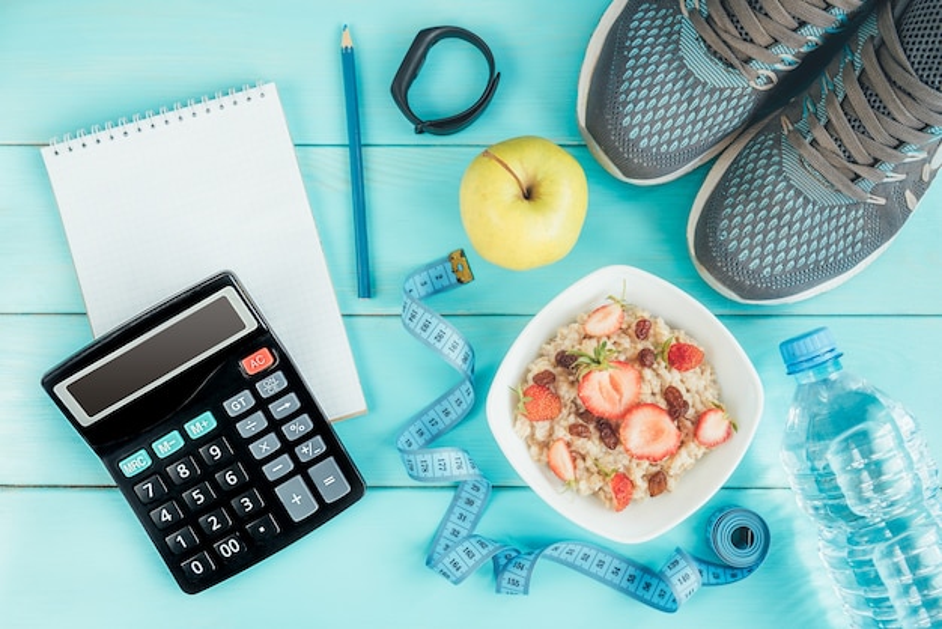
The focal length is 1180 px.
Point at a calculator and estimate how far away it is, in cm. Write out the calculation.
Position in the image: (208, 432)
Edge pixels: (124, 324), (295, 540)
Span in pixels = √((295 − 124)² + (540 − 324)²) = 275 px
Real span ≈ 16.6 cm
Depth = focal length × real span ÷ span in pixels = 1180 × 16.6 ÷ 275 = 71.2 cm
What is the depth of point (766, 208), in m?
0.73
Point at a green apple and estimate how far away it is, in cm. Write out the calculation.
Position in the image: (524, 202)
Edge pixels: (504, 267), (543, 139)
Span in pixels = √((543 − 504)² + (267 − 139)²) = 134 px
Real span ≈ 8.1 cm
Depth = focal length × real span ÷ span in pixels = 1180 × 8.1 ÷ 134 = 71.3 cm
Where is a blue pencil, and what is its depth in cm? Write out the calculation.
Position in the image: (355, 157)
Edge pixels: (346, 27), (364, 295)
Span in pixels = √((364 − 346)² + (295 − 27)²) = 269 px
Real span ≈ 17.4 cm
Depth = focal length × real span ÷ span in pixels = 1180 × 17.4 ÷ 269 = 76.3 cm
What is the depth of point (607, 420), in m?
0.72
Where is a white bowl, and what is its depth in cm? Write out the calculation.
Position in the image: (676, 318)
Edge pixels: (622, 267), (640, 540)
Span in pixels = √((640 − 622)² + (540 − 267)²) = 274 px
Real span ≈ 16.8 cm
Depth = focal length × real span ÷ span in pixels = 1180 × 16.8 ÷ 274 = 72.4 cm
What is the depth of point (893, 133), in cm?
71.0
